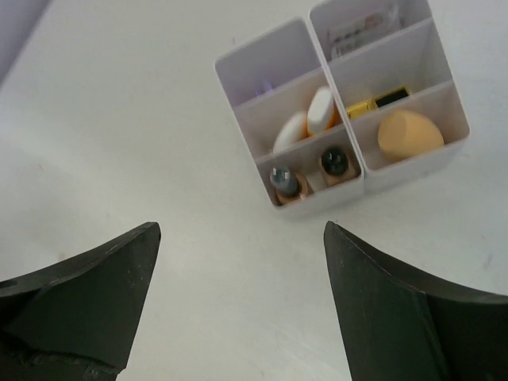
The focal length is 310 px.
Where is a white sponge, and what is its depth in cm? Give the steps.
Pixel: (290, 134)
Opposite edges: (283, 126), (297, 141)
Apparent size = sqrt((297 - 283)^2 + (141 - 126)^2) = 21 px
Actual size ≈ 2.0 cm
Distance from the camera = focal length * actual size / apparent size = 310 * 2.0 / 21 = 29.5 cm
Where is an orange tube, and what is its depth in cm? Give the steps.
Pixel: (320, 109)
Opposite edges: (323, 86), (323, 131)
Apparent size = 131 - 86 = 45 px
Actual size ≈ 3.9 cm
Distance from the camera = focal length * actual size / apparent size = 310 * 3.9 / 45 = 26.9 cm
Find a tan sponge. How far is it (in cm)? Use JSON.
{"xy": [408, 134], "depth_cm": 26.3}
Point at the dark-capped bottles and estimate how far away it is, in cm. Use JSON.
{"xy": [335, 163], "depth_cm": 27.6}
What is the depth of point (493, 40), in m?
0.34
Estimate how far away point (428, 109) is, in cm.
28.1
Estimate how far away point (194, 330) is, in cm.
37.6
